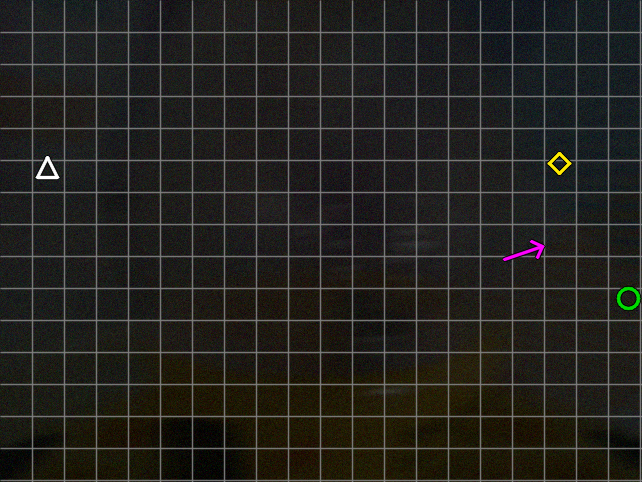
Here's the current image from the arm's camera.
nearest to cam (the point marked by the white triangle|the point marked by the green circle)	The point marked by the green circle
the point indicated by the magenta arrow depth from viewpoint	22.8 centimetres
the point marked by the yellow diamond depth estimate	21.9 centimetres
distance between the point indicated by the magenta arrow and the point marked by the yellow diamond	4.8 centimetres
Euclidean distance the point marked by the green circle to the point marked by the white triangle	66.5 centimetres
